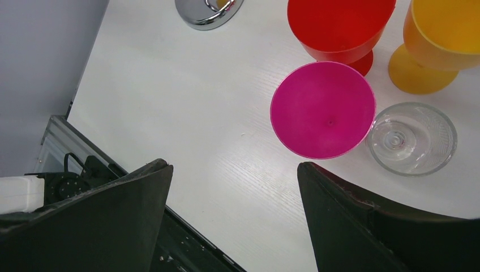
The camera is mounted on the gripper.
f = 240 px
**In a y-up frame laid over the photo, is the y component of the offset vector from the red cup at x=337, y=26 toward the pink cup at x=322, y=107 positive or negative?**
Negative

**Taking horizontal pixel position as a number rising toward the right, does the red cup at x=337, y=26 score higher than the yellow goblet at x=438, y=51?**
No

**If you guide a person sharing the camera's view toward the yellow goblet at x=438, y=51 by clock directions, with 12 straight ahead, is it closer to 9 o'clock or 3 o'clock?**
3 o'clock

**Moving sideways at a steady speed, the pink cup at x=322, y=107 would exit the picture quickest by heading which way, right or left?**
Right

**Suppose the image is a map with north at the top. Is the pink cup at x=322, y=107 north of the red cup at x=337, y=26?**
No

